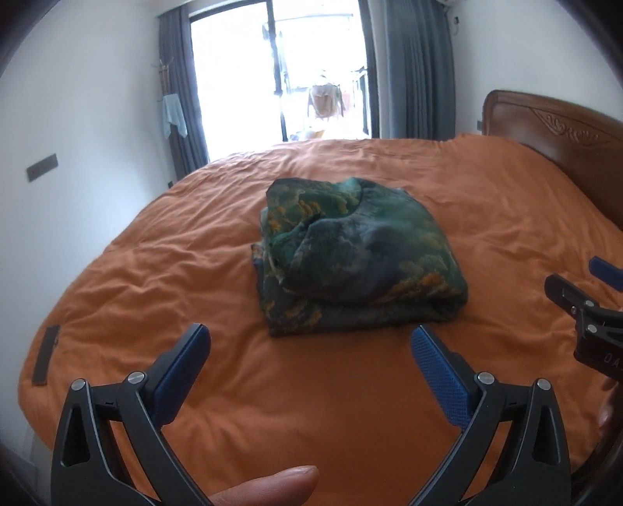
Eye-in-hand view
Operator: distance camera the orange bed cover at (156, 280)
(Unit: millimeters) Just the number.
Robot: 446
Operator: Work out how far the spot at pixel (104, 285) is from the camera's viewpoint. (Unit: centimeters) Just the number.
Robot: 43.3
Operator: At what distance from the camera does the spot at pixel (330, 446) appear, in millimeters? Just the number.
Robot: 151
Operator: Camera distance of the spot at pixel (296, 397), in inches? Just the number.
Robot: 7.7
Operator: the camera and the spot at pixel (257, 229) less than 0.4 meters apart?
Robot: no
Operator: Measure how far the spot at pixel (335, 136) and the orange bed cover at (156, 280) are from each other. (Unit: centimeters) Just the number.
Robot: 273.5
